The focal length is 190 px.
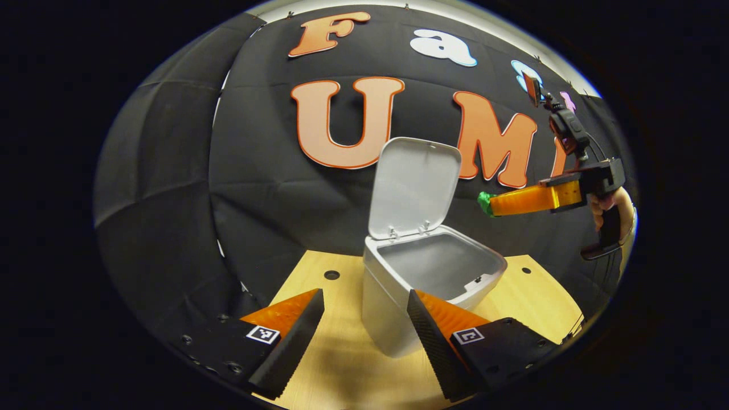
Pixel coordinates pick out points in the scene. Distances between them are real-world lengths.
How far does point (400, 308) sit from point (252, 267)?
2.191ft

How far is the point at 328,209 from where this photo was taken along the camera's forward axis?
598mm

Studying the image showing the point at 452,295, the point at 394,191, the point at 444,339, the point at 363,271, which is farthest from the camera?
the point at 363,271

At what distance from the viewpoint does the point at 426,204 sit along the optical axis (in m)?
0.356

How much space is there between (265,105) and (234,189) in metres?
0.320

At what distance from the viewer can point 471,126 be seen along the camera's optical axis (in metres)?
0.417

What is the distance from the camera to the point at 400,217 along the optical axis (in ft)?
1.113

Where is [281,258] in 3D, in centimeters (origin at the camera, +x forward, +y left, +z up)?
(66.9, 33.9, -22.2)

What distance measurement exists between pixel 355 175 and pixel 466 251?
1.229 ft

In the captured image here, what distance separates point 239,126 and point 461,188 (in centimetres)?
73.8

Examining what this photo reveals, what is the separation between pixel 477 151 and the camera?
1.489 feet

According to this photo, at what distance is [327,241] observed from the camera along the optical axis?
27.17 inches

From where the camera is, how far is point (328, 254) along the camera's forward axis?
735 mm

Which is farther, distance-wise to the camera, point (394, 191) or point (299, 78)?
point (299, 78)

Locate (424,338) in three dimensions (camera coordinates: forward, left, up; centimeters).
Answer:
(8.6, -3.8, -9.4)

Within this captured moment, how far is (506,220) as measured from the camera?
1.867 ft

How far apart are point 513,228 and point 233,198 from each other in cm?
108.9

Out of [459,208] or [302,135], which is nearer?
[302,135]

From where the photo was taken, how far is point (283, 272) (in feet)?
2.276

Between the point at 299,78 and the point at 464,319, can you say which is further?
the point at 299,78

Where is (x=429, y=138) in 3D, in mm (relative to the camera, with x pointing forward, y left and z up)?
(451, -180, 232)

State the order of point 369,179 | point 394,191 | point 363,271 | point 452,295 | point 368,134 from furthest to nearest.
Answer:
point 363,271 → point 369,179 → point 368,134 → point 452,295 → point 394,191

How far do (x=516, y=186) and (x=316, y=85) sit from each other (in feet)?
2.496
